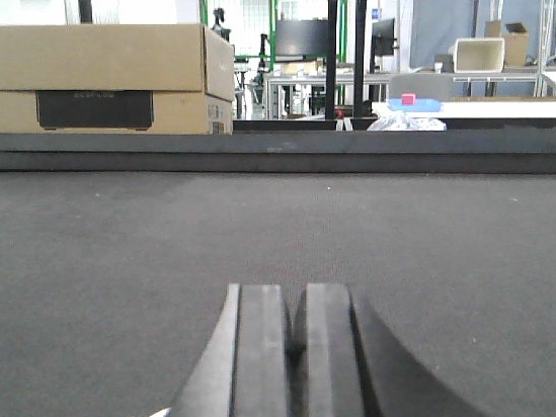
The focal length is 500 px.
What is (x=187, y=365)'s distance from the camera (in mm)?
407

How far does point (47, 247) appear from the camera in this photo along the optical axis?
65.0cm

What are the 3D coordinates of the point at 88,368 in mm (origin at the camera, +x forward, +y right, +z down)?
(408, -149, 126)

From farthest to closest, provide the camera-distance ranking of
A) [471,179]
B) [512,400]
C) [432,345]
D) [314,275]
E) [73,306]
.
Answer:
[471,179] → [314,275] → [73,306] → [432,345] → [512,400]

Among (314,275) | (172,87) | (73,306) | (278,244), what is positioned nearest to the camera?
(73,306)

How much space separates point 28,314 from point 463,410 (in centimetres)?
49.8

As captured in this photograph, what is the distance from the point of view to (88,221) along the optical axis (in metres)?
0.744

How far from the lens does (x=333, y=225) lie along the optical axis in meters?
0.700

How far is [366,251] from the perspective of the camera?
0.610 m

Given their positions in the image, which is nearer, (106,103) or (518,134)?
(518,134)

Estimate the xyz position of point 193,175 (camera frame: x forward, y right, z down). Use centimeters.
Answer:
(98.5, -16.5, -6.5)

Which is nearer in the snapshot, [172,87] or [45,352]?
[45,352]

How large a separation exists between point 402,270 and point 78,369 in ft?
1.102

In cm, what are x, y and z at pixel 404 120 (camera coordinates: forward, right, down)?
(165.2, 42.3, -29.3)

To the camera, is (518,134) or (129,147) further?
(129,147)

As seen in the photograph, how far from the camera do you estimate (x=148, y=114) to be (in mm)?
1009

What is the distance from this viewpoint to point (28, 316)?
48.9cm

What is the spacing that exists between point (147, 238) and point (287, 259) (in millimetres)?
201

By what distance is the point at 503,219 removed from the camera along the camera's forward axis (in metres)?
0.703

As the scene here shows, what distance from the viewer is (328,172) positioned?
975mm

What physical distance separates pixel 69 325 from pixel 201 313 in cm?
11.8

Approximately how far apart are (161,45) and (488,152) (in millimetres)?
659

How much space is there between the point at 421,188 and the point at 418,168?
116 mm
